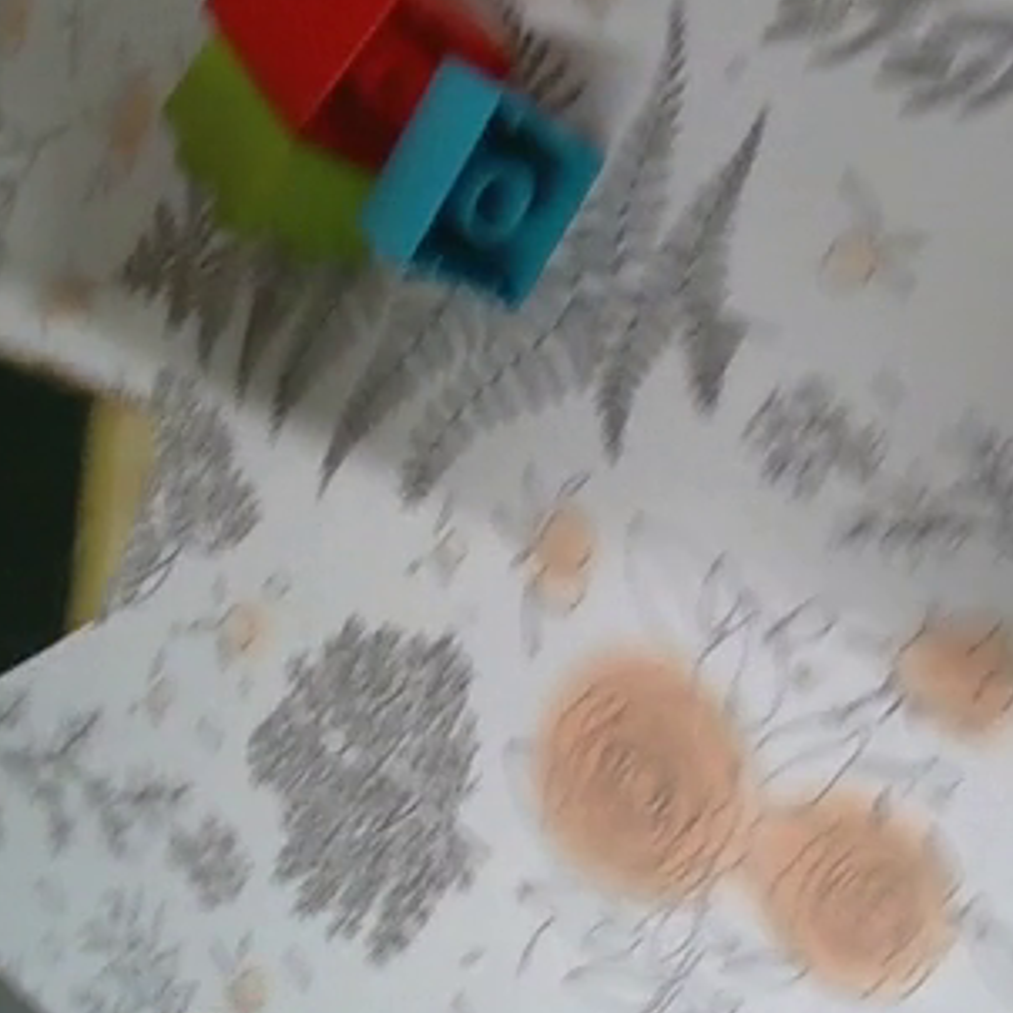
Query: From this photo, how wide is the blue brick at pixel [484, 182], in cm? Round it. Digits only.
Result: 3
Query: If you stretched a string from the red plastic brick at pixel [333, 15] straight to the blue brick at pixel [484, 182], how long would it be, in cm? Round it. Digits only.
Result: 4
